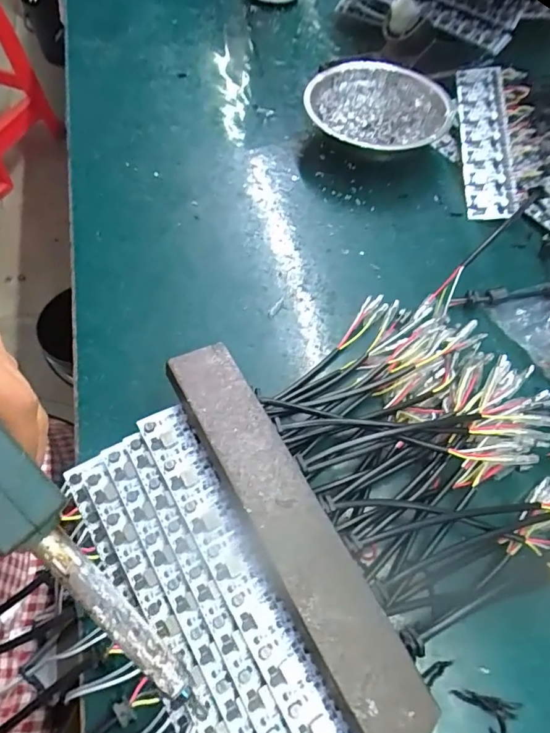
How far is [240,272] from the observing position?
1.187 feet

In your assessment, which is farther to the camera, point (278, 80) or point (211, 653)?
point (278, 80)

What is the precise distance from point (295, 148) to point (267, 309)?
0.620ft

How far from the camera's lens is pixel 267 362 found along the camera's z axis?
0.321 m

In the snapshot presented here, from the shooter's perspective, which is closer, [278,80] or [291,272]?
[291,272]

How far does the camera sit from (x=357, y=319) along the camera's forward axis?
0.333 metres

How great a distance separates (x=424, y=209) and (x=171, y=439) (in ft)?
0.972

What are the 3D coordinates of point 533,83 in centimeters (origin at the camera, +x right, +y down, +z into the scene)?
(23.3, -25.5, 42.8)

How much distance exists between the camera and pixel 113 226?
1.215ft

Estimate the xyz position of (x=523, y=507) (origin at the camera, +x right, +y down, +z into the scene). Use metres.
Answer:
(0.139, 0.079, 0.264)

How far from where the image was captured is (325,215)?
39.5 cm

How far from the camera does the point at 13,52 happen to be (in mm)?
1213

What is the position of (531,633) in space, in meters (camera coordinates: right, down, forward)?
(0.134, 0.140, 0.248)

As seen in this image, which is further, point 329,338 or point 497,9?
point 497,9

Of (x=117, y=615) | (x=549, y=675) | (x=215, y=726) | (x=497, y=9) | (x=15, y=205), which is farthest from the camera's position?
(x=15, y=205)

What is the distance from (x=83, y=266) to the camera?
354mm

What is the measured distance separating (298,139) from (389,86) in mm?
96

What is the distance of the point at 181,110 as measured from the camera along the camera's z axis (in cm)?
44.2

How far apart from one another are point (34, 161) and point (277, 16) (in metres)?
1.220

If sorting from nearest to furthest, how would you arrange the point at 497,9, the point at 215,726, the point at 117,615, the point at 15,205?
the point at 117,615 → the point at 215,726 → the point at 497,9 → the point at 15,205

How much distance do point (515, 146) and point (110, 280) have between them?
0.361 meters

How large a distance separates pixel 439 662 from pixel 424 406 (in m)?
0.139

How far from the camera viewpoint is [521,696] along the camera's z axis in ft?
0.767
